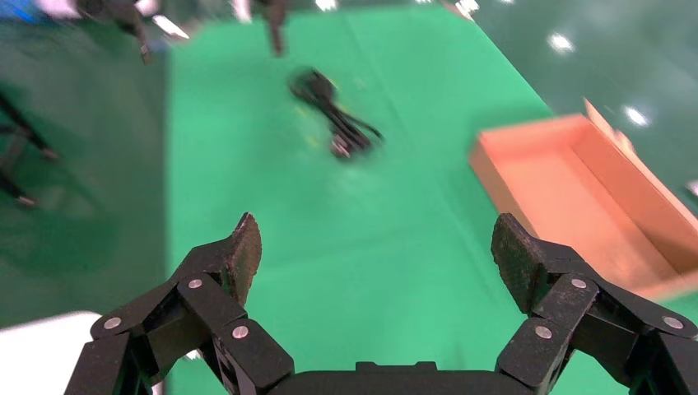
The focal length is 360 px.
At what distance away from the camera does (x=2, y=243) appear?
122.0cm

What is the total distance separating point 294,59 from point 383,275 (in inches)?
16.21

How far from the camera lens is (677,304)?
16.01 inches

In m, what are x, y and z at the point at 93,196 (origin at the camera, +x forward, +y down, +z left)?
(1.381, -0.021, 1.002)

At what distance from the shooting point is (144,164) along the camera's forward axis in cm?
150.2

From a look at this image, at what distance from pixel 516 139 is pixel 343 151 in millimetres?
242

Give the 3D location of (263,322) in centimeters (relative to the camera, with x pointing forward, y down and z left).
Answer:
(35.3, 12.0, 8.6)

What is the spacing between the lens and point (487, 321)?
0.38 m

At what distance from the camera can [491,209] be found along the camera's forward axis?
46.6 centimetres

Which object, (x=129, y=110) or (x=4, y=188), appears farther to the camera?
(x=129, y=110)

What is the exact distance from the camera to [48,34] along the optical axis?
1.88m

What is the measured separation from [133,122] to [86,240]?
0.62m

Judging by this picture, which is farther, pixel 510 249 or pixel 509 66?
pixel 509 66

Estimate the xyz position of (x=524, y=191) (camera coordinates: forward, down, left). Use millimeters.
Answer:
(485, -14, -235)

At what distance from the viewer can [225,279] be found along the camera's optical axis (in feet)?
0.36

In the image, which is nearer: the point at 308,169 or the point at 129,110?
the point at 308,169

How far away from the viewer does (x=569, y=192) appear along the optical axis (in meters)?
0.49

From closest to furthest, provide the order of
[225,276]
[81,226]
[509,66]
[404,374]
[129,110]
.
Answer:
[404,374] < [225,276] < [509,66] < [81,226] < [129,110]

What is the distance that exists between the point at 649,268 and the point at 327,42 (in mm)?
593

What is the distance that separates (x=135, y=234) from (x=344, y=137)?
3.801 ft

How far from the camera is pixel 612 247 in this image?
44.4 centimetres

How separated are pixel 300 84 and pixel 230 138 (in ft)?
0.49

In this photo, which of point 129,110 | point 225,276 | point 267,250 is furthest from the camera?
point 129,110
